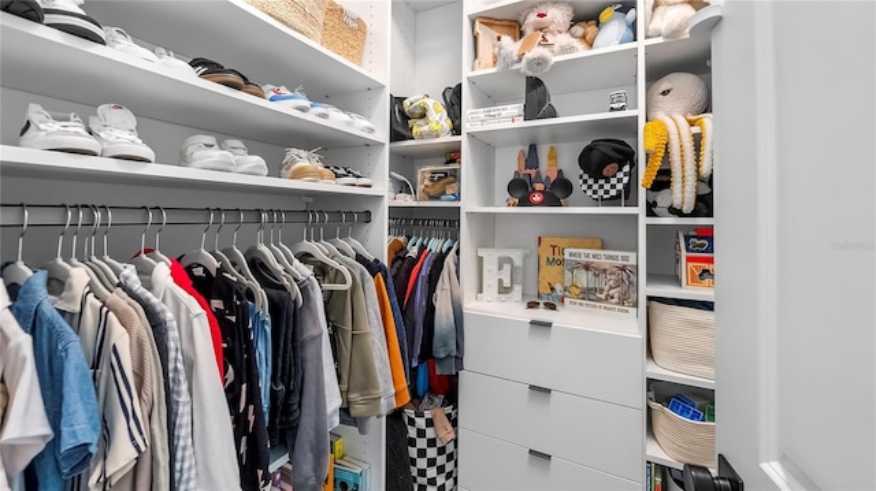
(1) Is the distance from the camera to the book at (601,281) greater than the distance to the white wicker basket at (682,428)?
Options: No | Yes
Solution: Yes
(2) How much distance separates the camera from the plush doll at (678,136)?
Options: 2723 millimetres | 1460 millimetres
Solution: 1460 millimetres
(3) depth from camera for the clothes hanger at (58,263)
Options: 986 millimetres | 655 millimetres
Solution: 986 millimetres
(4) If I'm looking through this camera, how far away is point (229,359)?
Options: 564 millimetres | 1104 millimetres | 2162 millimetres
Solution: 1104 millimetres
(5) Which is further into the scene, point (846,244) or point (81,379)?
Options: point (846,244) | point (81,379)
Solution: point (81,379)
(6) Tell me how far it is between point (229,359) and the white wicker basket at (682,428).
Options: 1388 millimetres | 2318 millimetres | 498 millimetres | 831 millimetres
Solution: 1388 millimetres
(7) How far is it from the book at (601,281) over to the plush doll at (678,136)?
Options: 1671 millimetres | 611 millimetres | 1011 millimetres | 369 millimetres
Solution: 611 millimetres
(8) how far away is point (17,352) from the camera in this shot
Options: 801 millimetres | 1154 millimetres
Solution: 801 millimetres
